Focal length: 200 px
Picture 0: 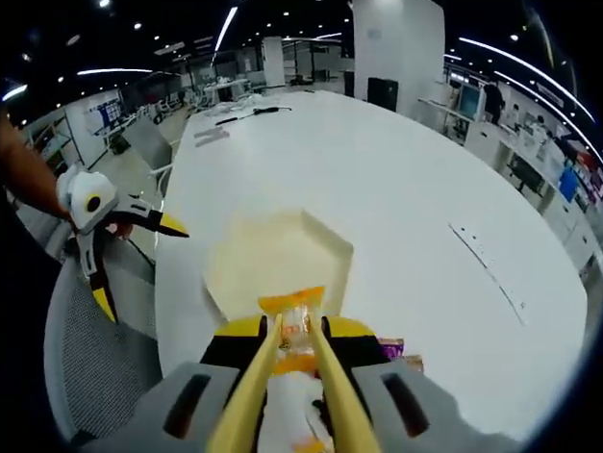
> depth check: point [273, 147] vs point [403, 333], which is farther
point [273, 147]
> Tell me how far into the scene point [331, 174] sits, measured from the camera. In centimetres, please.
approx. 48.2cm
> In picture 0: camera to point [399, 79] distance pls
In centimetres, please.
approx. 187.0cm
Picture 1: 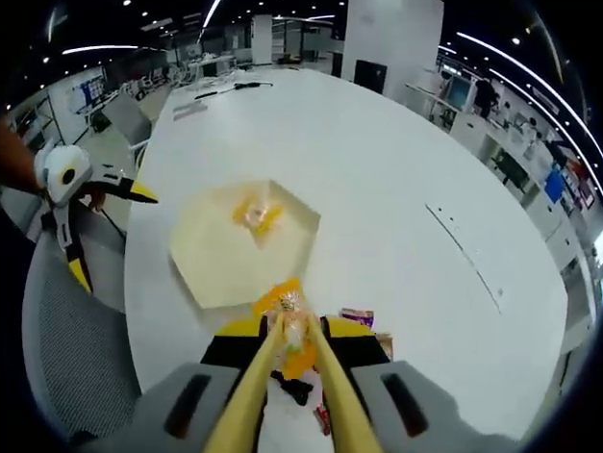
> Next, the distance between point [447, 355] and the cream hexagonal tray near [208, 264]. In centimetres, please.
approx. 37.4cm
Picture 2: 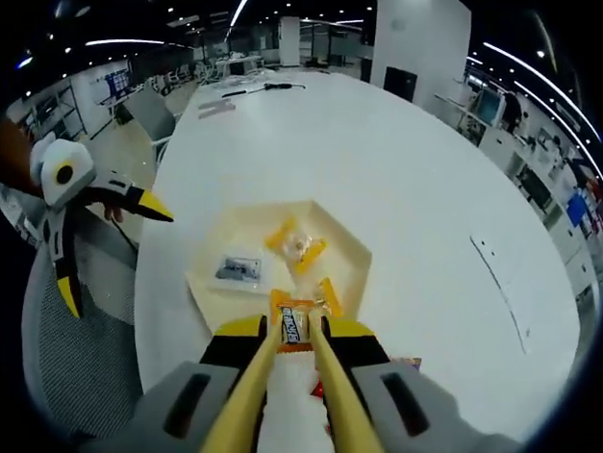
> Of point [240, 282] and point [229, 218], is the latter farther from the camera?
yes
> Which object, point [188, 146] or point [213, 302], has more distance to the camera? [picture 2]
point [188, 146]
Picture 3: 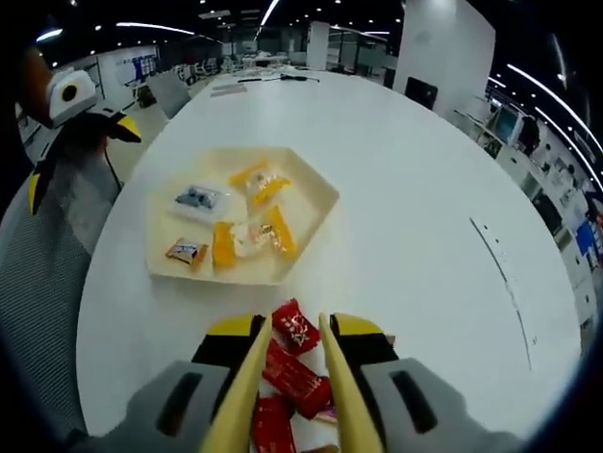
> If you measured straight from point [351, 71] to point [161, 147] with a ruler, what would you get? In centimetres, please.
approx. 607.0cm
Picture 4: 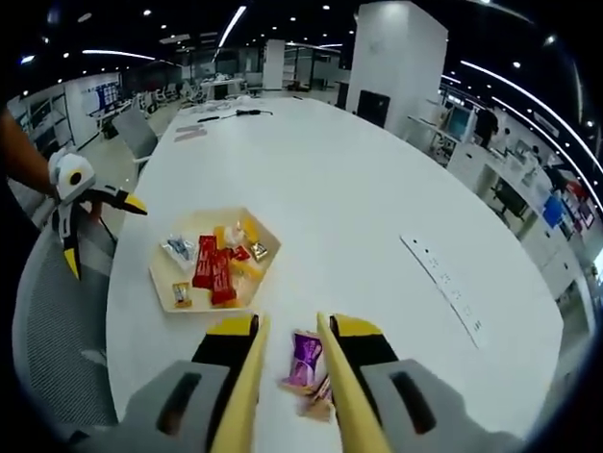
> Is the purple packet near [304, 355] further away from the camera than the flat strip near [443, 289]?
no
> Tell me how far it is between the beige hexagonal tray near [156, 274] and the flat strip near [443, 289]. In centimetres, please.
approx. 49.9cm
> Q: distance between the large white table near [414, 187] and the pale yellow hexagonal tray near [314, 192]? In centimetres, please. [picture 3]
approx. 18.5cm
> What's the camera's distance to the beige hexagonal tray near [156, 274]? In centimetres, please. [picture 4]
approx. 24.7cm
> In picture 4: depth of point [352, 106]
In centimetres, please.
approx. 276.7cm
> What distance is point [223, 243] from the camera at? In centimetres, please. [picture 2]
approx. 25.3cm
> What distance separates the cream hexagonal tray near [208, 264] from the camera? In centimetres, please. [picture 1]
approx. 26.0cm
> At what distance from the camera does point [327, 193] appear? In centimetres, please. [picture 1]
approx. 36.5cm
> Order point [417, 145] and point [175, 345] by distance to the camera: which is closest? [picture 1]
point [175, 345]
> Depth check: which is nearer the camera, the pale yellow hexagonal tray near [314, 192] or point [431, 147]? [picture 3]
the pale yellow hexagonal tray near [314, 192]
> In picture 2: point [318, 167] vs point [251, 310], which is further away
point [318, 167]
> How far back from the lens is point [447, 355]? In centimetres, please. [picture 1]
approx. 18.9cm
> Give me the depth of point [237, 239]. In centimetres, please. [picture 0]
approx. 32.1cm
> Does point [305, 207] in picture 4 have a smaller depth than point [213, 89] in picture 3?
yes
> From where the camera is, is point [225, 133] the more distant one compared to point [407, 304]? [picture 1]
yes
